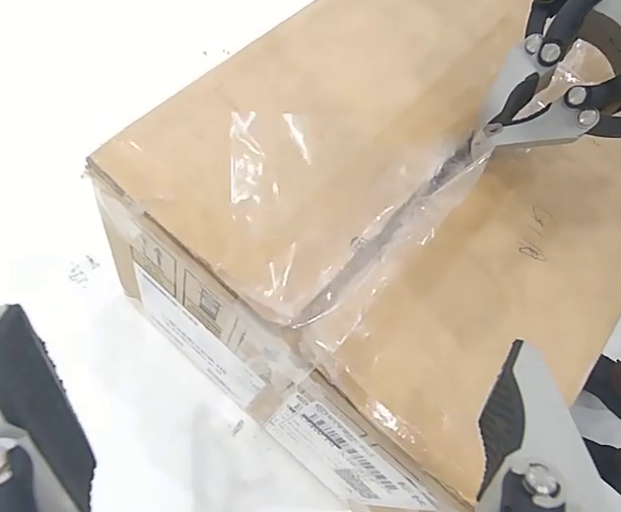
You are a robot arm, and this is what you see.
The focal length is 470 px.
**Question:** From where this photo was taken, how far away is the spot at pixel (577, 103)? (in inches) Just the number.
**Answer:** 9.0

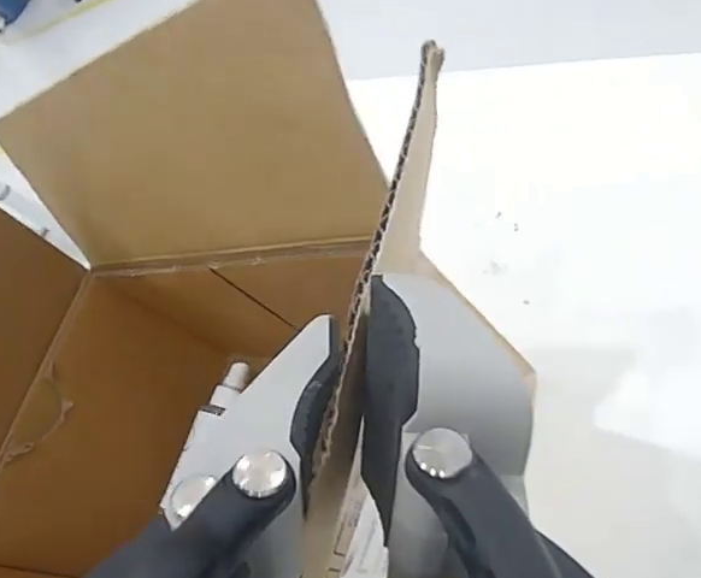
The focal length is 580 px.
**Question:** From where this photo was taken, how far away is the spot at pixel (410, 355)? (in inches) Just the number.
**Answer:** 3.9

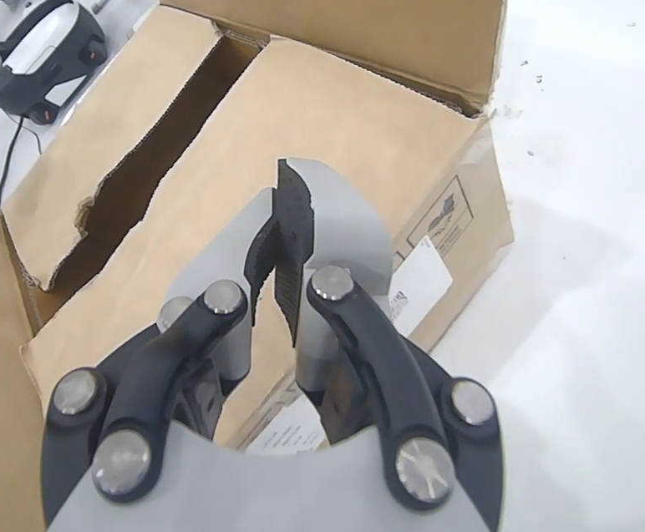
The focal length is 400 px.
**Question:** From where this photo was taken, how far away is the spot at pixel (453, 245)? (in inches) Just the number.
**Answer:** 7.7

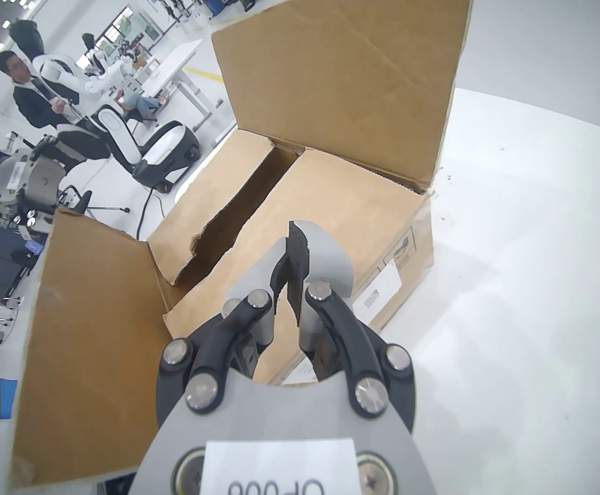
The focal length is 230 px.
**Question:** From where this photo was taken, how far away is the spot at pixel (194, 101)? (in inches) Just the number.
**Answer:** 90.3

